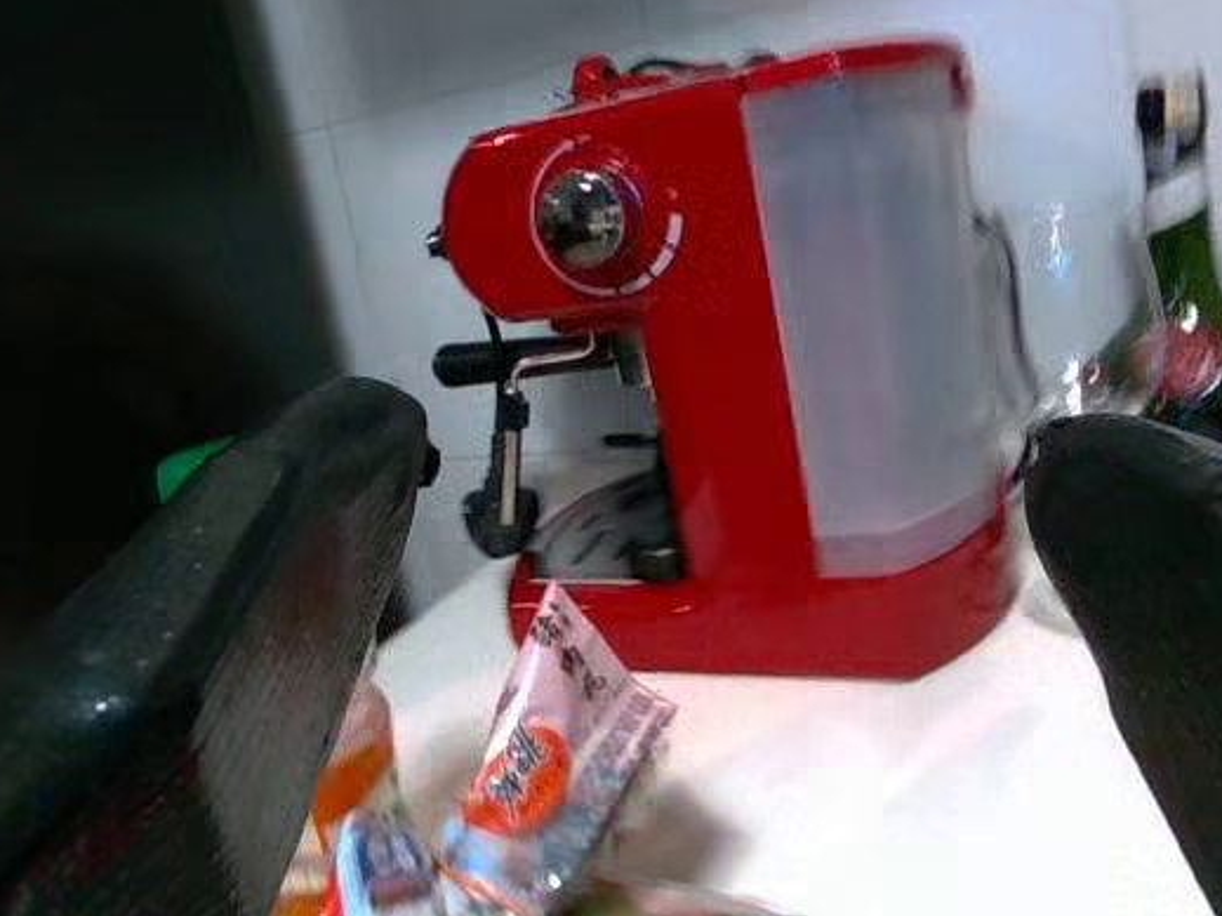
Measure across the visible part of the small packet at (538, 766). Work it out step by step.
Actual span ≈ 3.7 cm
Endpoints: (489, 744), (622, 804)
Apparent span = √((622 − 489)² + (804 − 744)²) = 146 px
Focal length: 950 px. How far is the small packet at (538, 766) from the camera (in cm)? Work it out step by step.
Distance from the camera = focal length × actual span ÷ apparent span = 950 × 3.7 ÷ 146 = 24.1 cm
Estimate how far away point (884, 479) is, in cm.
39.3
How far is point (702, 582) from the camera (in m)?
0.434
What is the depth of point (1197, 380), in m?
0.419
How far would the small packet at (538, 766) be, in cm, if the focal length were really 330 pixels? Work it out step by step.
Distance from the camera = focal length × actual span ÷ apparent span = 330 × 3.7 ÷ 146 = 8.4 cm
